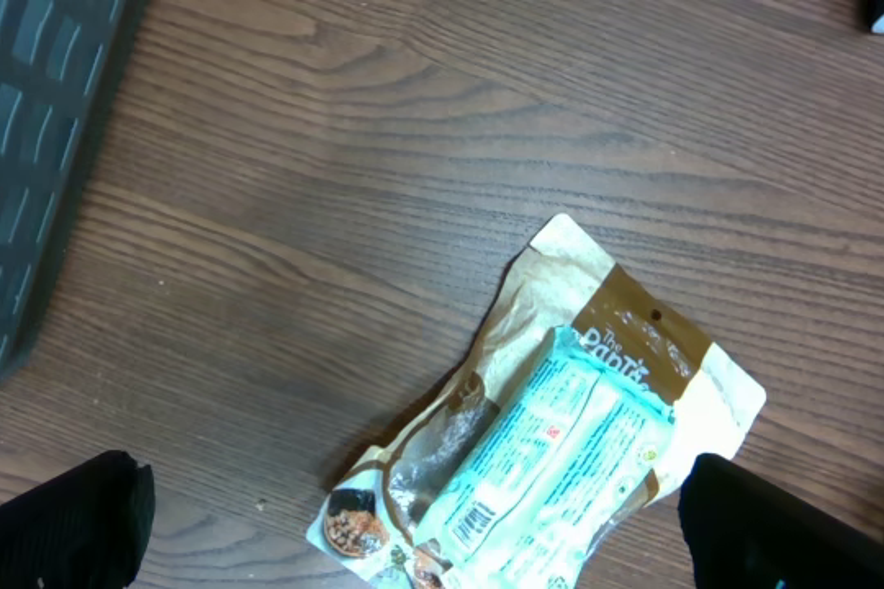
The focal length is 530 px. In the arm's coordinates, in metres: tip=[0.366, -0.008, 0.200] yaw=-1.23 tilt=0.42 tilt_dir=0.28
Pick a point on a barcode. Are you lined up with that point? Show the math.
Barcode: pixel (473, 524)
Spot straight below the gripper: (386, 341)
Error right in the picture ≈ 0.043 m
Error up in the picture ≈ -0.081 m
Picture right, in the arm's axes = (cos(yaw), sin(yaw)) = (cos(-1.23), sin(-1.23)) = (0.334, -0.942)
Picture up, in the arm's axes = (-sin(yaw), cos(yaw)) = (0.942, 0.334)
Move = error right * picture right + error up * picture up = 0.043 * (0.334, -0.942) + (-0.081) * (0.942, 0.334) = (-0.062, -0.068) m
New position = tip + move = (0.366, -0.008) + (-0.062, -0.068) = (0.304, -0.076) m
Length of the move = sqrt((-0.062)^2 + (-0.068)^2) = 0.092 m
Lined up (within 0.02 m)? 0.092 >= 0.02, so no
